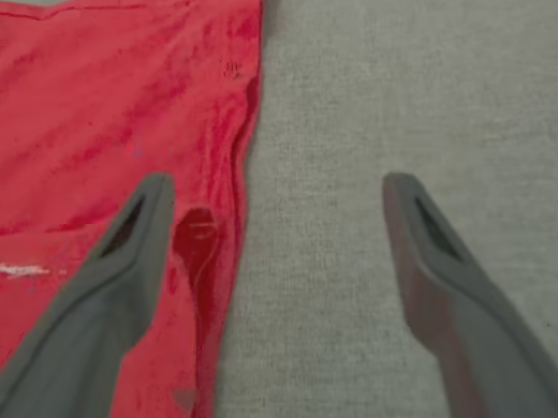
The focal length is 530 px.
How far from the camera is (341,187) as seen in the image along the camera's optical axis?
0.639 ft

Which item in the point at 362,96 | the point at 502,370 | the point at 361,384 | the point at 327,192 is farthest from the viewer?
the point at 362,96

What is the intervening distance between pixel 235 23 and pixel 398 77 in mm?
79

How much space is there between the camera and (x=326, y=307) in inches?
6.87

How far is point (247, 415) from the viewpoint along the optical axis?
16.3cm

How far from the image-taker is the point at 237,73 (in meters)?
0.23

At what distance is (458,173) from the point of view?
192mm

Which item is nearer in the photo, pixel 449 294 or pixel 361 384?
pixel 449 294

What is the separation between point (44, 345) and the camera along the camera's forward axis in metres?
0.07

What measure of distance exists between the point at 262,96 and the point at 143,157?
2.24 inches

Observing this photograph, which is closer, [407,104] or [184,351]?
[184,351]

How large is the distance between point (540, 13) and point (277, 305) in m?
0.18

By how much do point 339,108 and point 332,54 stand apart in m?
0.03

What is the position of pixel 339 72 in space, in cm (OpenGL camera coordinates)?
(2.6, 6.0, -22.5)

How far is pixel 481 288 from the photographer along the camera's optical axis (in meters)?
0.08

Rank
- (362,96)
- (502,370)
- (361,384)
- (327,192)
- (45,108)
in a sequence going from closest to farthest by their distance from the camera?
(502,370)
(361,384)
(327,192)
(362,96)
(45,108)

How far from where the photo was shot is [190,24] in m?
0.24

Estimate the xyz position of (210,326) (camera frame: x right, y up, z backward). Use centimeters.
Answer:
(-2.2, -3.8, -17.3)

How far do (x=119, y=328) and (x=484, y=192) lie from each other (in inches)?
5.75

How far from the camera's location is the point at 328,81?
0.734 ft

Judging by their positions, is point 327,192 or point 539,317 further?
point 327,192

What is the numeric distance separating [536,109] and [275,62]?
111 millimetres

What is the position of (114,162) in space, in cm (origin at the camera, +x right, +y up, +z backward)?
(-6.8, 1.9, -21.3)
